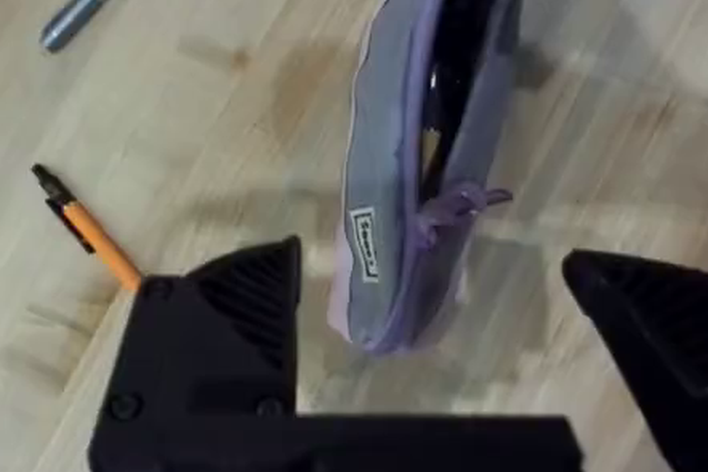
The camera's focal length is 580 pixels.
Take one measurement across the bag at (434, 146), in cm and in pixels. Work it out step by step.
True span ~ 7.5 cm
Edges: (350, 138), (495, 152)
Span in the image = sqrt((495 - 350)**2 + (152 - 138)**2) = 146 px
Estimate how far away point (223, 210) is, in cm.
36.7
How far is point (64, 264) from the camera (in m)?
0.366
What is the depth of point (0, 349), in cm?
36.3
